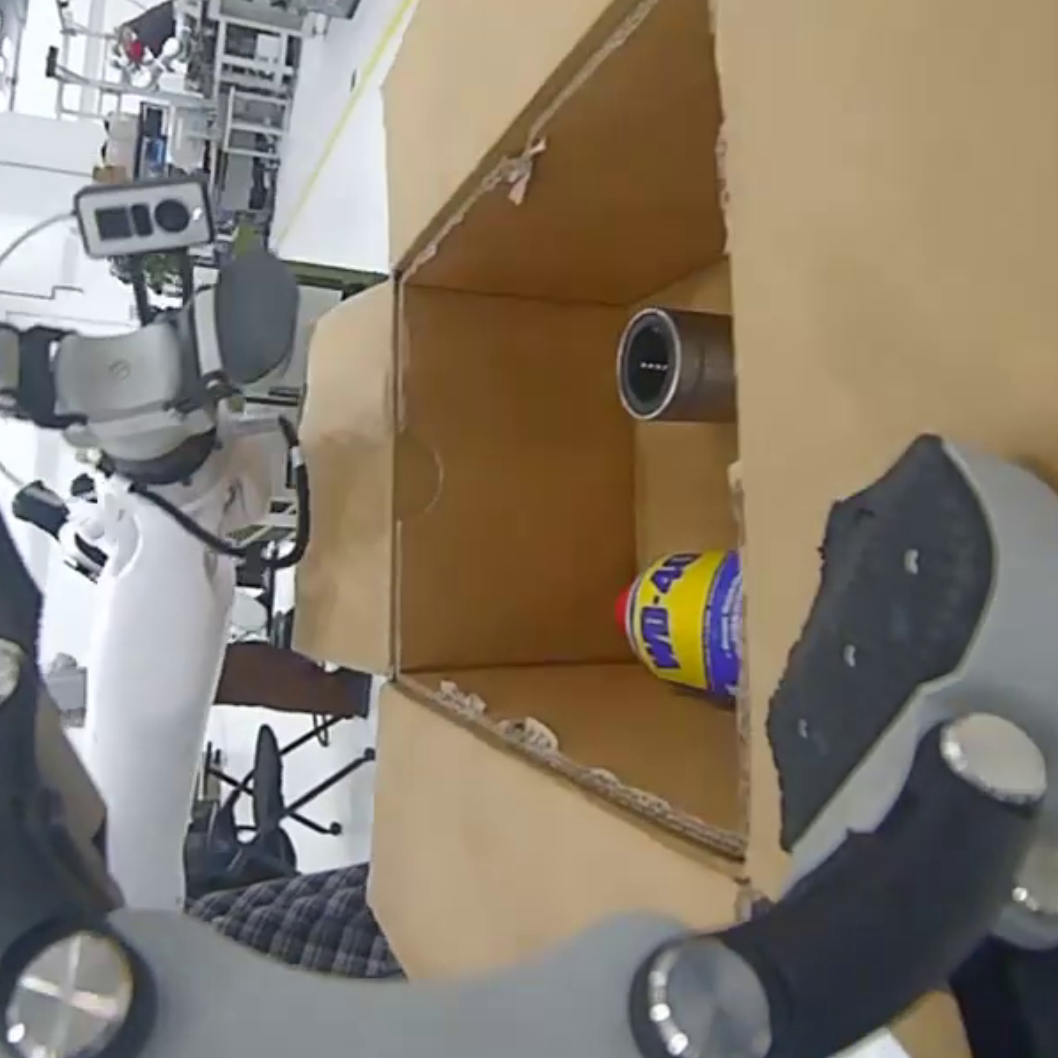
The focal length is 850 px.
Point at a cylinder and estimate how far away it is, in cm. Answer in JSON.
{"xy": [670, 364], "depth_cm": 37.0}
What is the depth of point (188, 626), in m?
0.506
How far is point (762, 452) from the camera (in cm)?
17.8
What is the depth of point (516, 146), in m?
0.344
